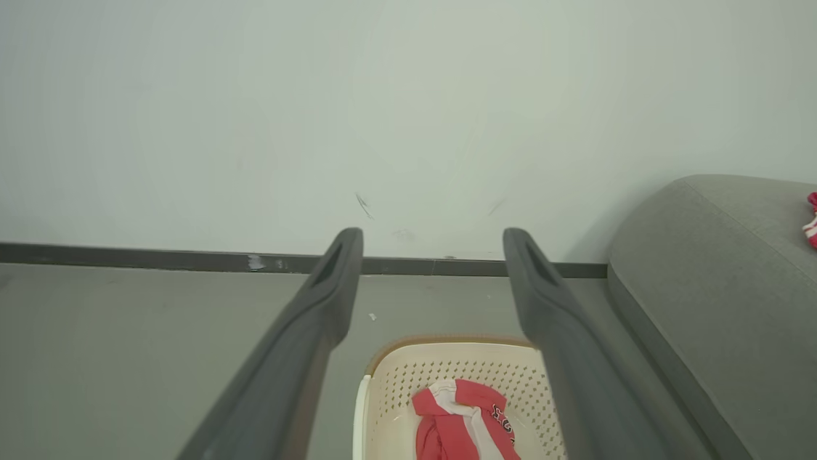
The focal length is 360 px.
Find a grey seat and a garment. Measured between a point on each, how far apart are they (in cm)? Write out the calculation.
Grey seat: at (768, 324), depth ≈ 45.1 cm
Garment: at (465, 428), depth ≈ 49.4 cm
Gap across the image ≈ 42.6 cm
Depth gap = 49.4 - 45.1 = 4.3 cm
Straight-line distance = sqrt(gap across the image^2 + depth gap^2) = sqrt(42.6^2 + 4.3^2) = 42.8 cm
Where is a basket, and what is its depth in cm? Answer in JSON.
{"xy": [494, 360], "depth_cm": 50.7}
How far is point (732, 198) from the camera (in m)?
0.561
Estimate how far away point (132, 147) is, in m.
0.543
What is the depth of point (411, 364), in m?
0.483
